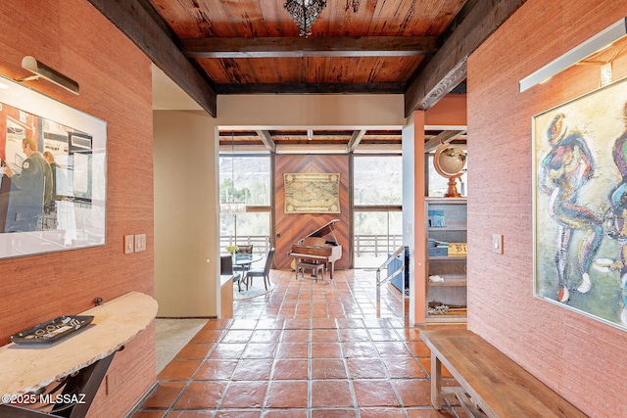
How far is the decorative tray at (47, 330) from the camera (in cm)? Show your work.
Edge pixels: (17, 345), (92, 315)
Physical span ≈ 35.7 cm
Span in pixels = √((92 − 17)² + (345 − 315)²) = 81 px
Focal length ≈ 280 px
Depth = focal length × physical span ÷ span in pixels = 280 × 35.7 ÷ 81 = 123.4 cm
